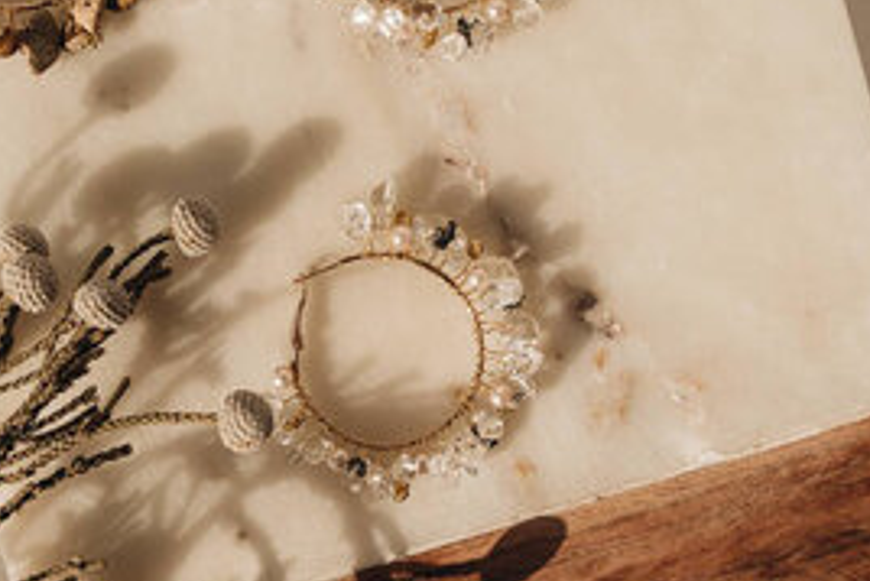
In camera coordinates, the cluster of white stone beads near (498,355) has a depth of 37.5 centimetres.
Relative to the camera, point (387,507) sits at a depth of 37.7 centimetres.
The estimated depth of point (141,498) from the camera is 37.4 centimetres.
Point (521,491) has a depth from the camera of 37.9 centimetres.
The 3D distance between the cluster of white stone beads near (498,355) and point (141,498) comes to 7.0 centimetres.
The image puts point (686,527) at a depth of 37.8 centimetres.
